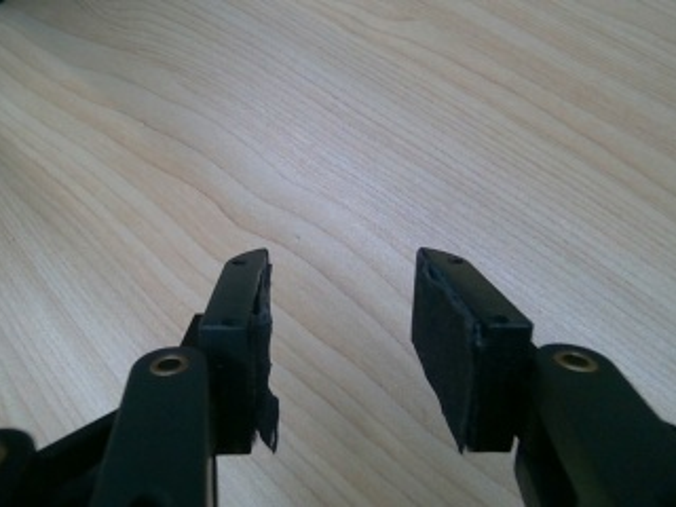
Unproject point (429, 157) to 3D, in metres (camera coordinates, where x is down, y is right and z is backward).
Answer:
(-0.038, 0.036, -0.186)

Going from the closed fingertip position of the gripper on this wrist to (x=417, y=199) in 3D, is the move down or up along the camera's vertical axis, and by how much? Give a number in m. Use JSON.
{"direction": "up", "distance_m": 0.027}

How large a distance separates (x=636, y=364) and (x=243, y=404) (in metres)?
0.137

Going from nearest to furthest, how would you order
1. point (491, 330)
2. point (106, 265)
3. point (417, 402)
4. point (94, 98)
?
point (491, 330) < point (417, 402) < point (106, 265) < point (94, 98)

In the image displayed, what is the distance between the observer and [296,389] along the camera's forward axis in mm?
153

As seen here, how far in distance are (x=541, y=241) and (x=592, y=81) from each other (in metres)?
0.079

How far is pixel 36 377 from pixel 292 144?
13.2cm

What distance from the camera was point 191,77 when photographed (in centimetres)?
20.9

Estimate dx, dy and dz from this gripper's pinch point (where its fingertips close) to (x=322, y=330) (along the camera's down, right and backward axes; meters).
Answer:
(0.020, -0.006, -0.048)

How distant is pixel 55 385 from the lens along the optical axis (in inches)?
6.14

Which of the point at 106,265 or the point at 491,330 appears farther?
the point at 106,265

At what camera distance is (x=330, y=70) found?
20.6cm

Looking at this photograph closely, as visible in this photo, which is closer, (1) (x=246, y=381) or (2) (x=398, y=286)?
(1) (x=246, y=381)

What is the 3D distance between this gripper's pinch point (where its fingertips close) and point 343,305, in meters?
0.053

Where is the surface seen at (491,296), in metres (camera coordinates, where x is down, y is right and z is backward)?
(0.007, 0.026, -0.080)

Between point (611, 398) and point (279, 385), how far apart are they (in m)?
0.109

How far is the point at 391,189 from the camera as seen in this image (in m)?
0.182

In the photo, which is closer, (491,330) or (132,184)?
(491,330)

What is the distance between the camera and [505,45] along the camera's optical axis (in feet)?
0.681

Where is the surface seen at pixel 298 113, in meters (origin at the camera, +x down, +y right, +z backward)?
(-0.061, -0.017, -0.198)

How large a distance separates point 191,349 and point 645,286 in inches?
6.20

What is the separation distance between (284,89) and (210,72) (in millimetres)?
38

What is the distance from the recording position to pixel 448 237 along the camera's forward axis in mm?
173

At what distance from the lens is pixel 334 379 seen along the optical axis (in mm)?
154

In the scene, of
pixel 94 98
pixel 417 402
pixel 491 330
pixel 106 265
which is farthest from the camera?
pixel 94 98

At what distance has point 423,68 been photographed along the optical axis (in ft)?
0.671

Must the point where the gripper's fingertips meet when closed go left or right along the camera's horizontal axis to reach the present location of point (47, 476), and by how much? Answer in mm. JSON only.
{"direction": "left", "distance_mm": 38}
